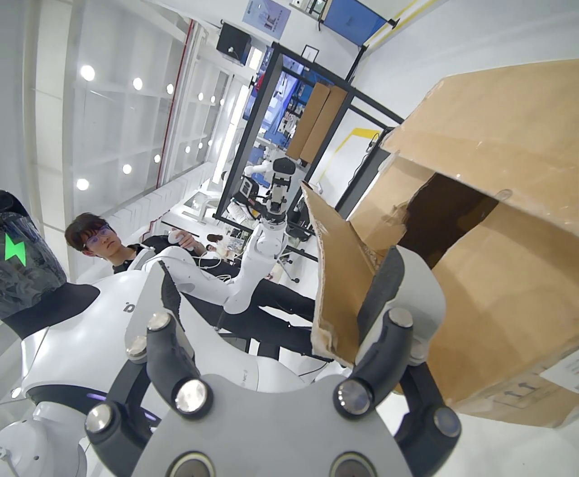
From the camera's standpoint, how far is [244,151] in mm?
982

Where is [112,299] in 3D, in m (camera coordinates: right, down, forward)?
(-0.328, 0.111, 0.407)

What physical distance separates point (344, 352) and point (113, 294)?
47.6 centimetres

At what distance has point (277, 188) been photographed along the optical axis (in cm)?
57.1

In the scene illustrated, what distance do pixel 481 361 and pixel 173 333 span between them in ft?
0.537

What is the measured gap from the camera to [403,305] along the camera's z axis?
0.077 meters

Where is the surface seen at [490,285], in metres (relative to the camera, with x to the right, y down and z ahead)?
(0.124, 0.027, 0.129)

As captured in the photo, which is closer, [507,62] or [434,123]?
[434,123]

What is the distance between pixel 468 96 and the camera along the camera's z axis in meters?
0.200

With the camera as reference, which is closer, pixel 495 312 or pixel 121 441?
pixel 121 441

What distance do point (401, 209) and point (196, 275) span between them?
0.696m

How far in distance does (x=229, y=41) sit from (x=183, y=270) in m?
3.832

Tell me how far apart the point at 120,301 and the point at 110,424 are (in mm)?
435

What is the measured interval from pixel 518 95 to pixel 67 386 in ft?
2.032

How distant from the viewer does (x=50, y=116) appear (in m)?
2.990

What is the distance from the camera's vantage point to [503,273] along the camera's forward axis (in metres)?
0.124

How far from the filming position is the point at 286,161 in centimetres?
56.8

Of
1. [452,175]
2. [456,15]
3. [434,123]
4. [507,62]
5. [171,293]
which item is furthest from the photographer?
[456,15]

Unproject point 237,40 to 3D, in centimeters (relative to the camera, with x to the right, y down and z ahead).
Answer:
(-72.0, -292.1, 302.1)

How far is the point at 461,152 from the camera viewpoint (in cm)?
17.3

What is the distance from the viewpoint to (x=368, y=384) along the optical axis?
61mm

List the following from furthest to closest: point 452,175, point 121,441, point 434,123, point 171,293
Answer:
point 434,123
point 452,175
point 171,293
point 121,441

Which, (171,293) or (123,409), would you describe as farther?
(171,293)
